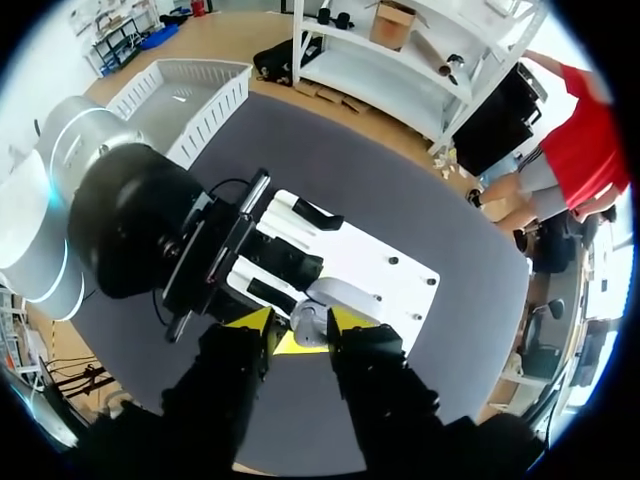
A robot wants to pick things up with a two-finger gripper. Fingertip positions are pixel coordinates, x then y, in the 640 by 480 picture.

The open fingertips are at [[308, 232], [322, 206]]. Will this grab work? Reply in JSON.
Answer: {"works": true}

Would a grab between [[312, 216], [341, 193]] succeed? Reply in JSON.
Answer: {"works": false, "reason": "finger_hits_object"}

